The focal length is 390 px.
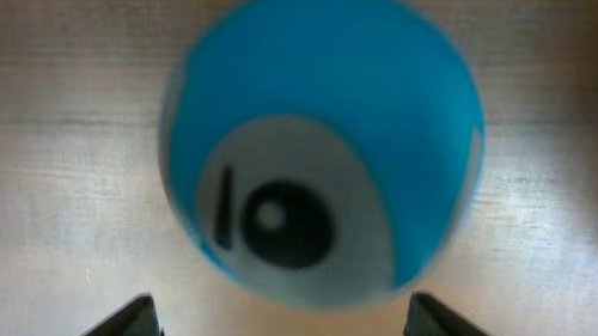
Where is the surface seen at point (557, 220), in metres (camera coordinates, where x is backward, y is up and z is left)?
(-0.127, -0.017, -0.084)

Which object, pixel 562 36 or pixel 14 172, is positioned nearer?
pixel 562 36

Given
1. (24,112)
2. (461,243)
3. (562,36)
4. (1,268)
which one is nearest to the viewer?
(562,36)

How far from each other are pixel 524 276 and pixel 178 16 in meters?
0.145

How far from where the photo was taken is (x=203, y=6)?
9.4 centimetres

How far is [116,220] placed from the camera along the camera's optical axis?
0.139 metres

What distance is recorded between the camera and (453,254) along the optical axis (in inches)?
5.50

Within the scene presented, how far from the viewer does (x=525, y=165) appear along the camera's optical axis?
0.380 ft

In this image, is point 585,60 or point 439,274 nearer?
point 585,60

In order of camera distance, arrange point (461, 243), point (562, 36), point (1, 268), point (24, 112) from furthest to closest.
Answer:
1. point (1, 268)
2. point (461, 243)
3. point (24, 112)
4. point (562, 36)

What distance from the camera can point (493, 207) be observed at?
0.413 ft

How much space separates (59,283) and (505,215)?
0.180 meters

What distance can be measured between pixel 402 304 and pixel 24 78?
0.505ft

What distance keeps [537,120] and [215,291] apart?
13.0 cm

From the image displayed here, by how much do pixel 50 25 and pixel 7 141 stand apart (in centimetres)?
4.6

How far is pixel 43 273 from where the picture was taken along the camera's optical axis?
0.161 meters

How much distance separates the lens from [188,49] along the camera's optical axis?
3.97 inches

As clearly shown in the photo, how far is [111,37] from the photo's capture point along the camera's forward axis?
100 millimetres

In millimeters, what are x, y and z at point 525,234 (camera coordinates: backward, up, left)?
(-132, -23, -76)

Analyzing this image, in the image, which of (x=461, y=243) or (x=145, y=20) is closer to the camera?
(x=145, y=20)

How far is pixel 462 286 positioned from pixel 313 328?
6.6 cm

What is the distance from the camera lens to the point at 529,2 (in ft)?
0.297

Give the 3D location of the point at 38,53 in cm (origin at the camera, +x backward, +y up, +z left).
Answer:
(-10.3, 3.1, 7.1)
